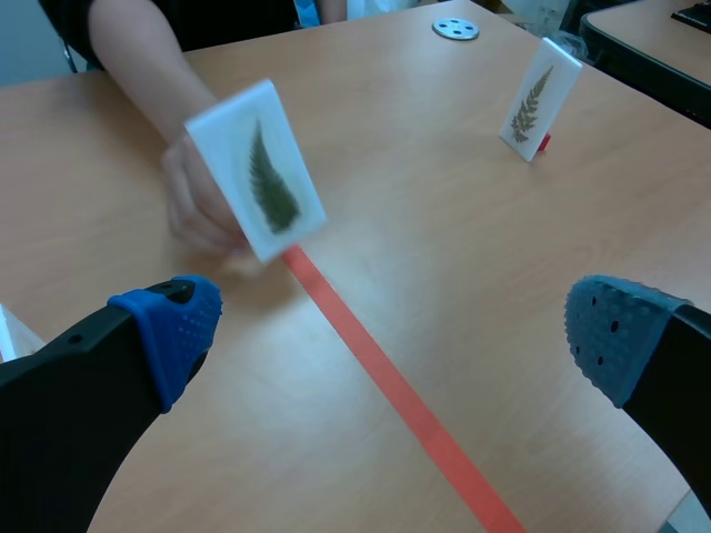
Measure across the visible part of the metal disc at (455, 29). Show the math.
True span ≈ 7.0 cm
Endpoints: (432, 29), (479, 29)
Span in the image = 479 - 432 = 47 px
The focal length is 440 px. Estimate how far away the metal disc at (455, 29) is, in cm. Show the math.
Distance = focal length * true span / span in the image = 440 * 7.0 / 47 = 65.5 cm
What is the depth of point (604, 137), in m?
0.51
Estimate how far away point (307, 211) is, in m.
0.31
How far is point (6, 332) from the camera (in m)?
0.22
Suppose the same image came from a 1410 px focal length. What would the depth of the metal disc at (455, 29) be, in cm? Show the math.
Distance = focal length * true span / span in the image = 1410 * 7.0 / 47 = 210.0 cm
